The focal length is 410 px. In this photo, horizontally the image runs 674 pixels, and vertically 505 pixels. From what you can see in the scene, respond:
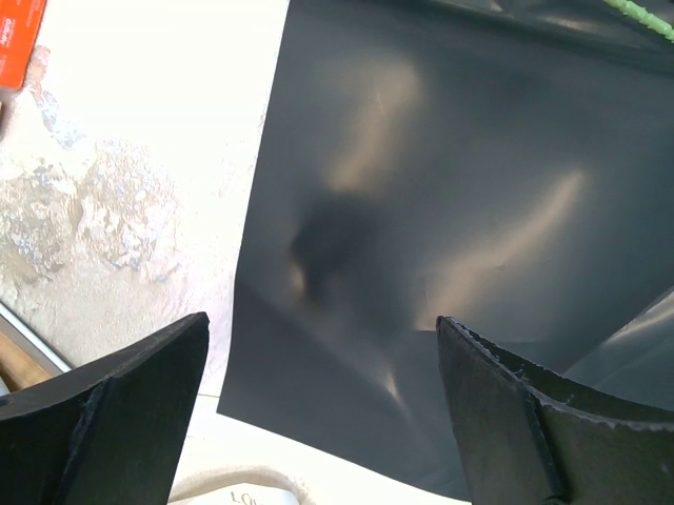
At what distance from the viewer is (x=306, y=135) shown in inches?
8.56

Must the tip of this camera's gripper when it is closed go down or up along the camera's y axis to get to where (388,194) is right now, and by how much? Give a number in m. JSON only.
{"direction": "up", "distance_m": 0.058}

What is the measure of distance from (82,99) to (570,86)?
0.839 feet

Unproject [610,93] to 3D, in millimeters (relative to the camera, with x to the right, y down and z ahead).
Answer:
(133, -82, 203)

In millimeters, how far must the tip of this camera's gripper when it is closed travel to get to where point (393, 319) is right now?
95

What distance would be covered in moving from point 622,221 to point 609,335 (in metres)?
0.065

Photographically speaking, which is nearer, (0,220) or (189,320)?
(189,320)

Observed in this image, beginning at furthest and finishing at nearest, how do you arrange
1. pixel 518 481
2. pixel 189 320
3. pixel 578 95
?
pixel 578 95
pixel 189 320
pixel 518 481

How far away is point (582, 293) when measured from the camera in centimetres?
22.6

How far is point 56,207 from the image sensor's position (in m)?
0.233

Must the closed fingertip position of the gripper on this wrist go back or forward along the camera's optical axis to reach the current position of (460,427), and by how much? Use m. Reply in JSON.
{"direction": "back", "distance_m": 0.029}

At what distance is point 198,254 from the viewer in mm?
234

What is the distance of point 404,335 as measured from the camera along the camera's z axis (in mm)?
237

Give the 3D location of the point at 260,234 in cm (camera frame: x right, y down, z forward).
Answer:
(-4.7, -1.2, 23.0)

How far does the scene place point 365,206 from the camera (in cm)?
22.3

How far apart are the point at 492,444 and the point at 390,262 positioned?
140 millimetres

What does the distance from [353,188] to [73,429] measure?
0.172 meters

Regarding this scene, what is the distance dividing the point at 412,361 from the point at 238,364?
104mm

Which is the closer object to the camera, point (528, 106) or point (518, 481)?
point (518, 481)

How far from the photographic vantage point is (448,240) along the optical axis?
0.737 ft

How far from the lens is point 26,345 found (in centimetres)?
24.2

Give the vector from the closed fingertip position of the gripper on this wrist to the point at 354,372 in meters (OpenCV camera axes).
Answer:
(0.014, 0.045, 0.095)

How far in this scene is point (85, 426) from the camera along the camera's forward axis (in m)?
0.077

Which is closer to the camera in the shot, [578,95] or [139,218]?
[578,95]

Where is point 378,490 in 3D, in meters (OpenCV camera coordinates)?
(0.022, 0.151, 0.261)

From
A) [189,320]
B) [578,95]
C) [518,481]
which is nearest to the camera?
[518,481]

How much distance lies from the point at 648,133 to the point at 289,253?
0.196 m
